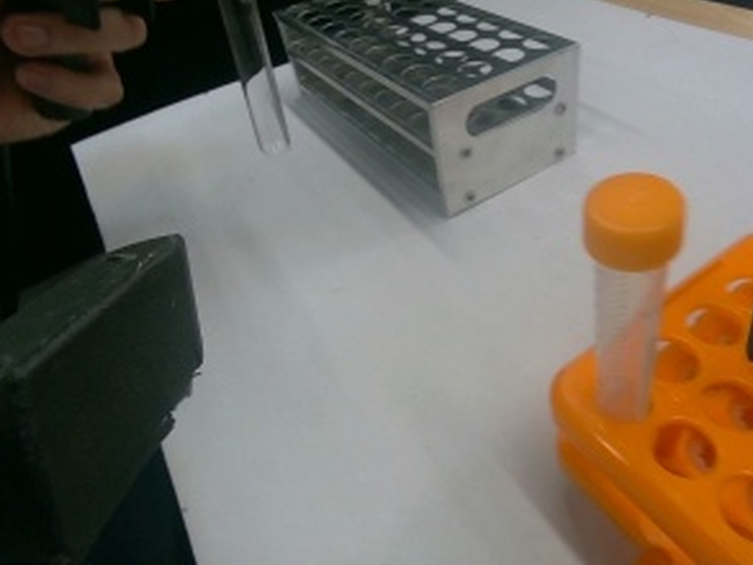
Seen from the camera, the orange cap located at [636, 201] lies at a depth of 117 millimetres.
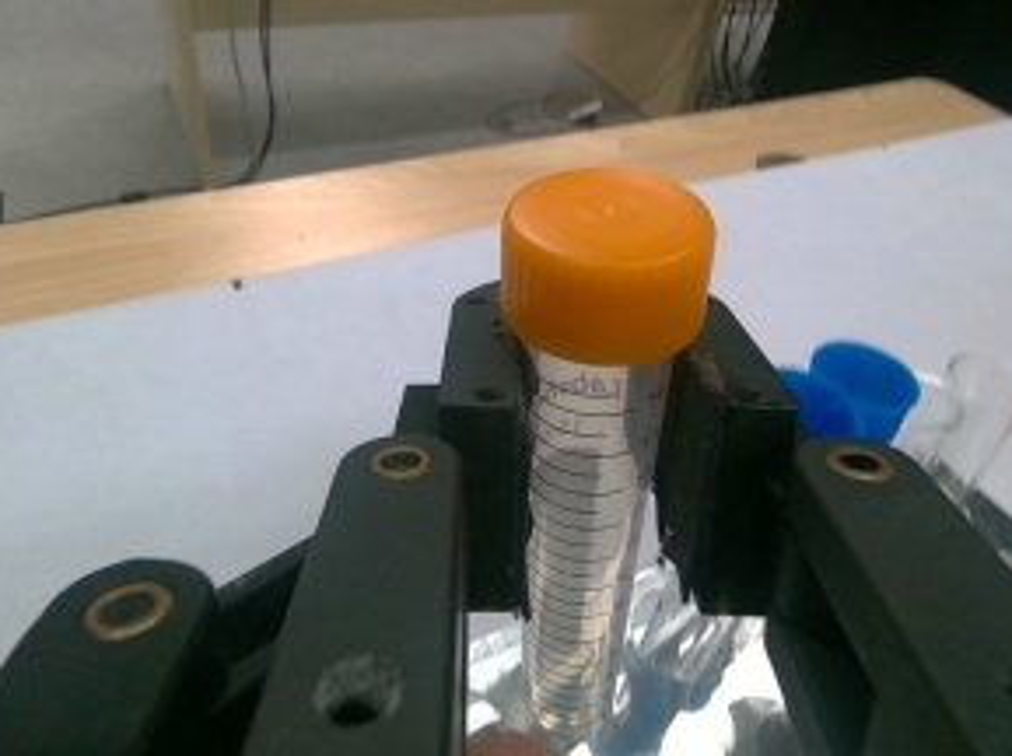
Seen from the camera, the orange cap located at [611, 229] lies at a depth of 86 millimetres.
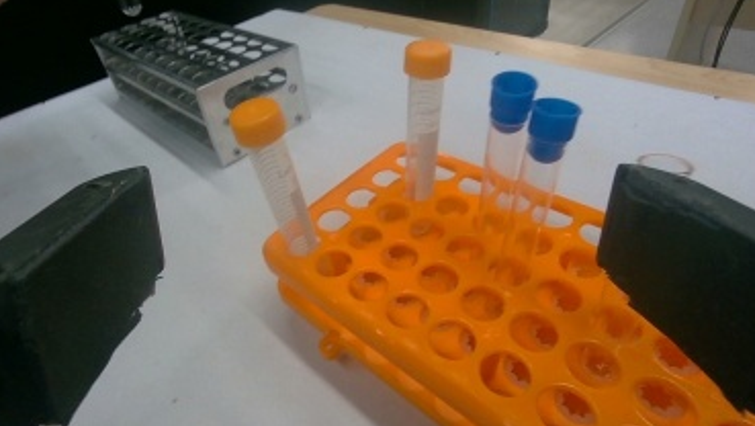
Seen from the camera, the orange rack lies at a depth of 168 millimetres.
